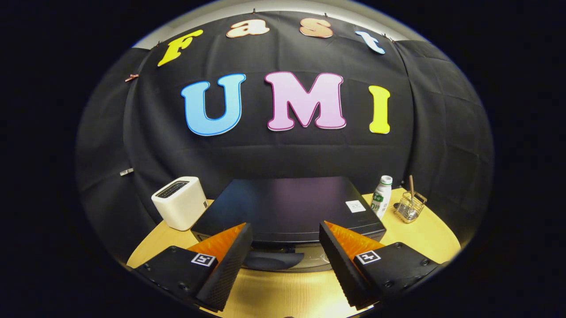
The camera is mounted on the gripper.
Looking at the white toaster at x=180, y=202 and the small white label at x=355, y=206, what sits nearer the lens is the small white label.
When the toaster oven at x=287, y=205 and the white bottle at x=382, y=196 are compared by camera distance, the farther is the white bottle.
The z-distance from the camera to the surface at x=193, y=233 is 18 cm.
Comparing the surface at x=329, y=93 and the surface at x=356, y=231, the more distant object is the surface at x=329, y=93.
